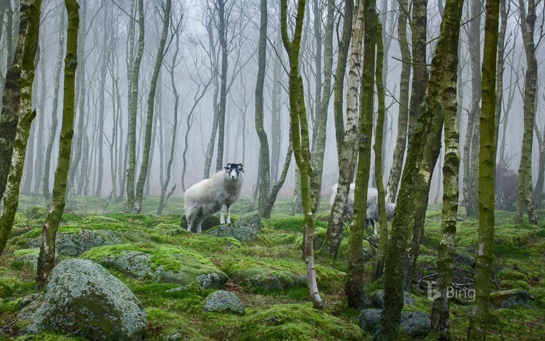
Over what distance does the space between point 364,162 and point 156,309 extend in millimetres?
3774

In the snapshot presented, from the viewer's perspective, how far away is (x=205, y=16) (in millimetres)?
35969

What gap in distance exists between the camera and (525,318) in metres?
6.95

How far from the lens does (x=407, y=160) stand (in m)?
5.32

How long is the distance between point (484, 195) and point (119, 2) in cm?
3906

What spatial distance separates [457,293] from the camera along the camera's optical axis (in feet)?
26.8

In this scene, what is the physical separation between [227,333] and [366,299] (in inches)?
103

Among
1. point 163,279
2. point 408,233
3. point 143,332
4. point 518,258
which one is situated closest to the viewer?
point 143,332

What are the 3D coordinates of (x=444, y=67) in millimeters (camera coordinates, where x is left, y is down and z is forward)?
(-2215, -1321, 5469)

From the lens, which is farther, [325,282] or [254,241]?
[254,241]

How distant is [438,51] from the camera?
517 cm

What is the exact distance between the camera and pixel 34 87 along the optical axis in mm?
39500

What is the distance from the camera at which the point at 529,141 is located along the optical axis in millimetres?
15570

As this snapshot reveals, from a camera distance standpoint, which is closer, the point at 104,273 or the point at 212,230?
the point at 104,273

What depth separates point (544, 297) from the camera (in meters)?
8.09

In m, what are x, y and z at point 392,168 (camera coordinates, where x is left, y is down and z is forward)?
(-3.41, -0.06, 12.01)

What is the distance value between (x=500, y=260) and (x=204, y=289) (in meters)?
8.47

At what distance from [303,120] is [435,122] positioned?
2.20 m

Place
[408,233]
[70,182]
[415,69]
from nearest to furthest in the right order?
[408,233], [415,69], [70,182]

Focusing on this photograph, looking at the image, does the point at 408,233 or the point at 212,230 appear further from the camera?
the point at 212,230

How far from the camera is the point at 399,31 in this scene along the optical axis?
39.9 feet

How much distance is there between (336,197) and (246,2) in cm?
3046

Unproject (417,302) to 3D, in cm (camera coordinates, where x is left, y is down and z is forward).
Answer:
(-246, 224, 720)
